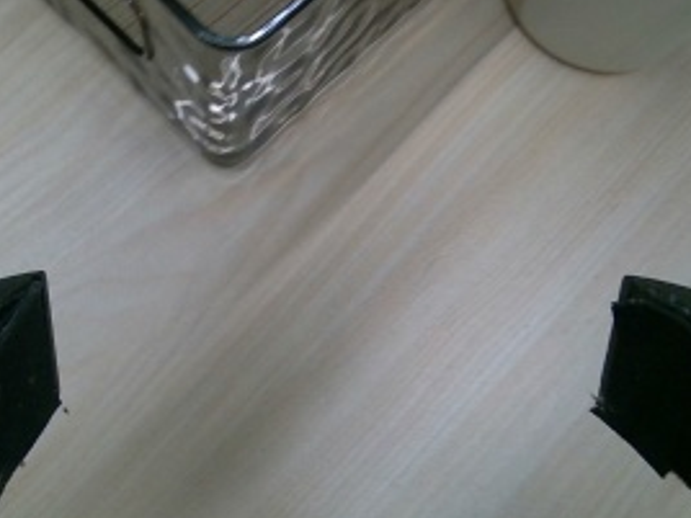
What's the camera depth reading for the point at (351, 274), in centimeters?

Approximately 19.7 cm.

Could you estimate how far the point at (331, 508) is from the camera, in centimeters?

Approximately 17.7 cm.

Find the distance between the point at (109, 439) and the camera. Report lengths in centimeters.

Approximately 16.8 cm.

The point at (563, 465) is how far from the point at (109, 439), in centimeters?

Approximately 14.9 cm.

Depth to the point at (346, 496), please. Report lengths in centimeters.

Approximately 17.9 cm.

